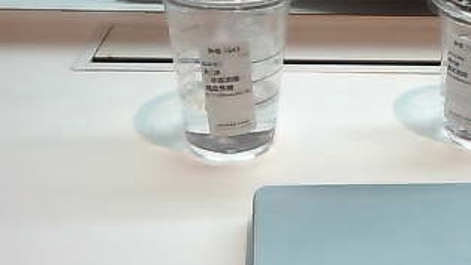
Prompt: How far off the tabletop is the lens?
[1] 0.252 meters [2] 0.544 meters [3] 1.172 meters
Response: 1

